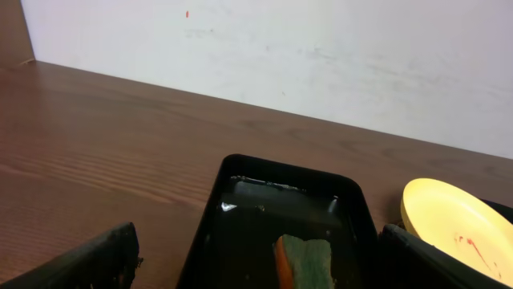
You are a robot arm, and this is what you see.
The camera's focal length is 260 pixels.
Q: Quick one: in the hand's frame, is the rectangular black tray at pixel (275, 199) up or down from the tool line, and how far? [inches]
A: down by 5.8 in
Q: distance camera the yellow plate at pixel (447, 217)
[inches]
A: ~14.0 in
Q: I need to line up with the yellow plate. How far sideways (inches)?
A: right by 10.3 in
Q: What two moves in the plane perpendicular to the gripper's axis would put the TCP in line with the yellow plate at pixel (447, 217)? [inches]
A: right by 10.3 in, then down by 6.9 in
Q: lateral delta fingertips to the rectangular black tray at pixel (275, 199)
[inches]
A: right by 0.9 in
